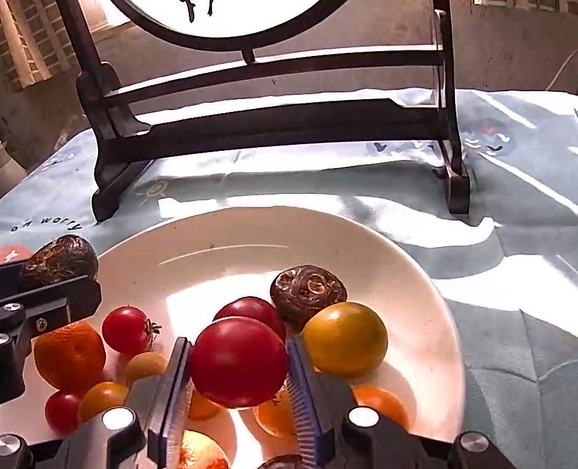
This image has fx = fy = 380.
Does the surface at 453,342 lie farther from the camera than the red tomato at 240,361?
yes
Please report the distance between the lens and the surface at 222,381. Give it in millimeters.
approx. 102 mm
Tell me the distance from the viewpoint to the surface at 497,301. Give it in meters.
approx. 0.201 m
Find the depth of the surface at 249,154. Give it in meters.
approx. 0.401 m
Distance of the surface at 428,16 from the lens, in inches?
approx. 29.3 in
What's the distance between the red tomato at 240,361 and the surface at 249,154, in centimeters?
approx. 32.4 cm
